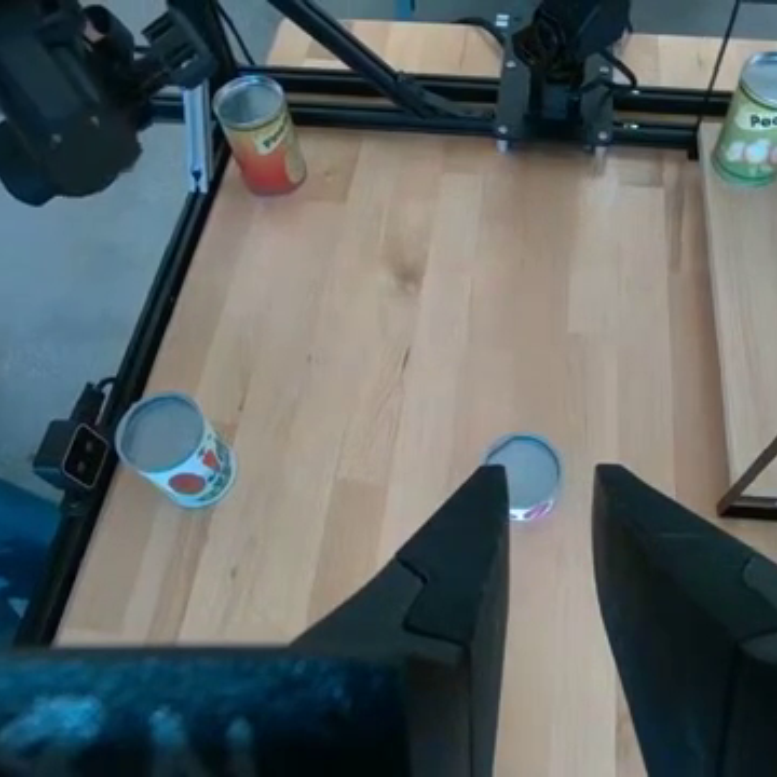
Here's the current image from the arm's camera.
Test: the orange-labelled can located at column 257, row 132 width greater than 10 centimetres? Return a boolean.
False
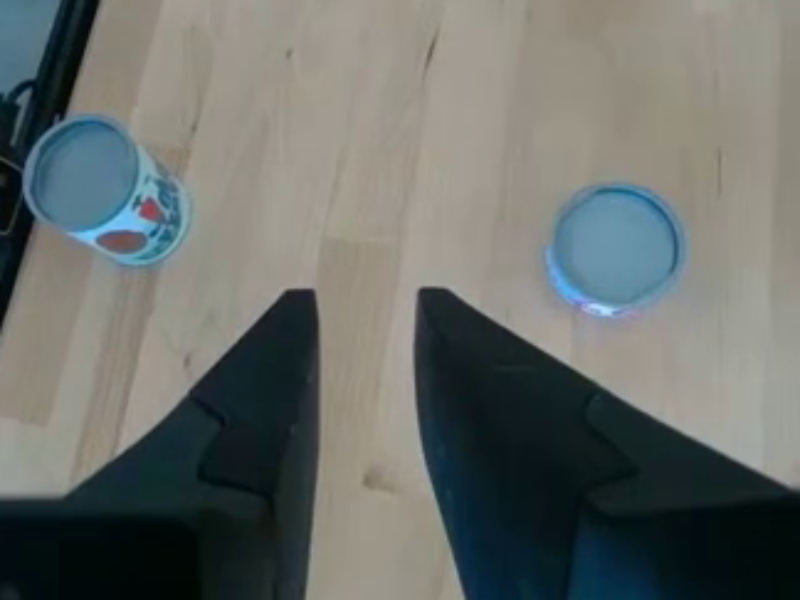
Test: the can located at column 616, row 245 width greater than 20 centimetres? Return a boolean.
False
